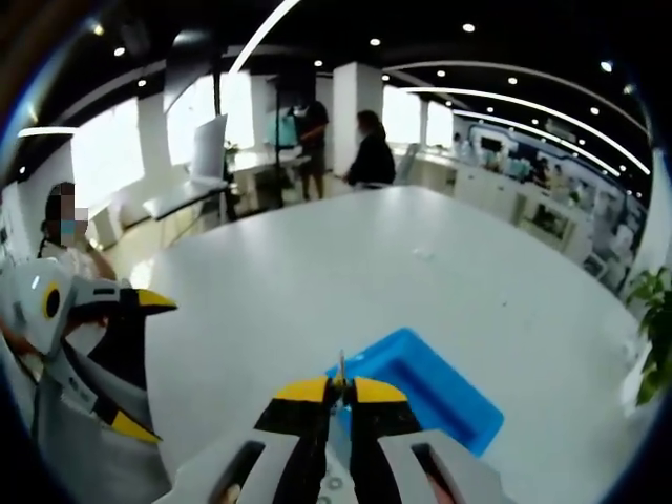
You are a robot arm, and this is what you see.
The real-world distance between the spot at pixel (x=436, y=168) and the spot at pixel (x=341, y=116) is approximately 1.63 m.
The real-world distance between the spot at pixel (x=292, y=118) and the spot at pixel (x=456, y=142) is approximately 4.10 m.
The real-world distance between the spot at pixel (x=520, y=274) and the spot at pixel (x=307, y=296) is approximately 0.53 m.
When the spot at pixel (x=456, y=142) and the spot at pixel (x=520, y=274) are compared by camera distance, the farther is the spot at pixel (x=456, y=142).
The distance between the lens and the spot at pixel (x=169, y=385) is 0.21 m.
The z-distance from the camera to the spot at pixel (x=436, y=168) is 2.74 m.
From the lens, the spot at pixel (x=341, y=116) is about 2.87 m away.
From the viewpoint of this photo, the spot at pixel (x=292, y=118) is 1.32 m away.
